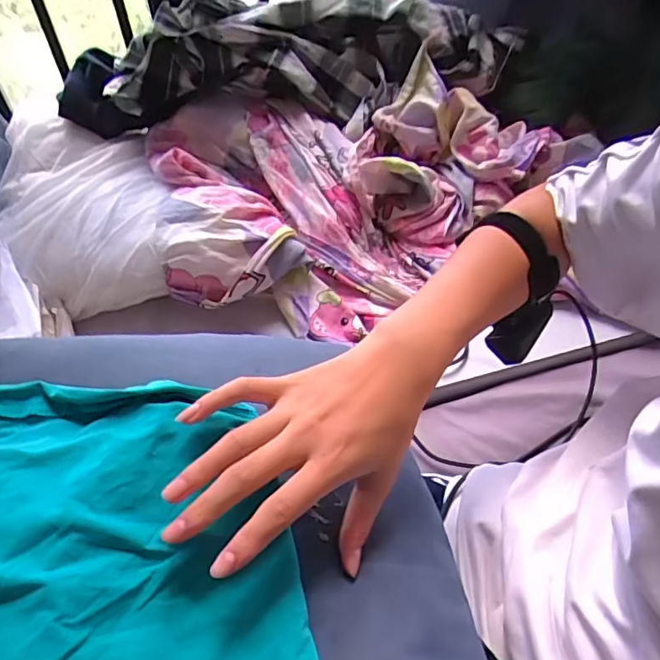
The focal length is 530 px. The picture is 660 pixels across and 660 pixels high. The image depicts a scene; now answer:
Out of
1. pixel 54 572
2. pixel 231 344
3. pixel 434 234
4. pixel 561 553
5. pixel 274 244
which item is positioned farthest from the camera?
pixel 434 234

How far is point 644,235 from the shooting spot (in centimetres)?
34.7

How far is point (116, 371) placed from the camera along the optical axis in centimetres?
39.6

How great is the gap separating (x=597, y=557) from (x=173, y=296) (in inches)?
20.16

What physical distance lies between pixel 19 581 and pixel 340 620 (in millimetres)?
181

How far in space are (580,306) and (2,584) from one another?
2.162ft

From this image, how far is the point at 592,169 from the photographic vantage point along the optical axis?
0.397m

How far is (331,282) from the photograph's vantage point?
27.02 inches

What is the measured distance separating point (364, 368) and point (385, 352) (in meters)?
0.019

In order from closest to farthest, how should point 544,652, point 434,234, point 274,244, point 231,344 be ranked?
point 544,652
point 231,344
point 274,244
point 434,234

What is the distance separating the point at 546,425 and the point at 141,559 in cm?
46.8

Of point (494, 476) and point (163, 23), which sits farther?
point (163, 23)

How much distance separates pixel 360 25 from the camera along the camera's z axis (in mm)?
763

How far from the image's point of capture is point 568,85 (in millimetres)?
845

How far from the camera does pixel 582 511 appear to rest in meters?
0.369

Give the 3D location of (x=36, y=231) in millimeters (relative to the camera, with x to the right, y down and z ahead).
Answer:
(-369, -123, 667)

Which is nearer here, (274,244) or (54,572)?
(54,572)

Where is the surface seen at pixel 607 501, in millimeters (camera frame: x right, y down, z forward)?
(189, 117, 361)

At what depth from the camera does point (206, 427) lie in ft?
1.108

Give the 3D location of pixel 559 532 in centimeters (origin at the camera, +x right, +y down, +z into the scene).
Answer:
(16.8, 14.8, 38.6)

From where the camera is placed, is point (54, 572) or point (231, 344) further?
point (231, 344)

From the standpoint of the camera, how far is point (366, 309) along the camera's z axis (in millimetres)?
677

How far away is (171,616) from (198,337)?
8.78 inches
